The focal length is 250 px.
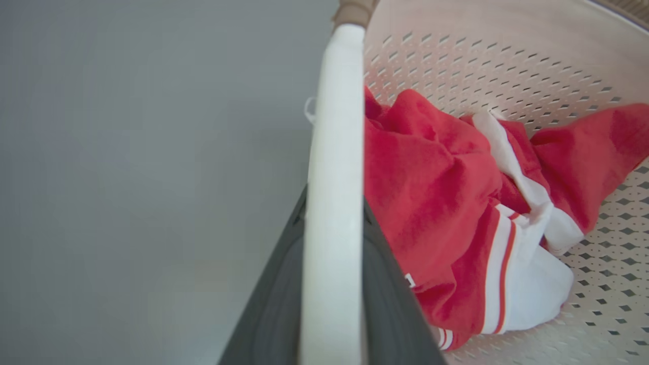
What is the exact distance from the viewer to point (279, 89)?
25.9 centimetres

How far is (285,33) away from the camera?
0.265 metres

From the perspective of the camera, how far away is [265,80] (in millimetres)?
258

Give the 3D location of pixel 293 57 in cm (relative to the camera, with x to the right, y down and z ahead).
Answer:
(-3.2, -12.6, 26.3)

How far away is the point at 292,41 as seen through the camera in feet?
0.868

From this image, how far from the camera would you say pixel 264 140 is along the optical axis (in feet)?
0.820

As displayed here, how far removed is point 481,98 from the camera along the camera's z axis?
218 mm

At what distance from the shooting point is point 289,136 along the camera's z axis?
0.829 ft

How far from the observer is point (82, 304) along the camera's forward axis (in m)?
0.196

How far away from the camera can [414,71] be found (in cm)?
19.1
